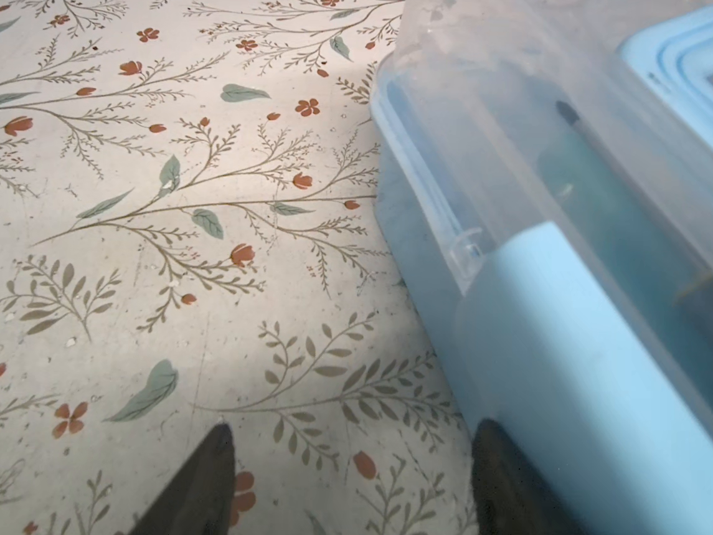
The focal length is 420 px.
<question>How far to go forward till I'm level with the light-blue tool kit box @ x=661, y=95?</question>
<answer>2.6 cm</answer>
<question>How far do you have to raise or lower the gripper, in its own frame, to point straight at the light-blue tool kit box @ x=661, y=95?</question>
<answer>Up: 6.8 cm</answer>
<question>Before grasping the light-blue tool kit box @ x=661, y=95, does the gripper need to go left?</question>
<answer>No</answer>
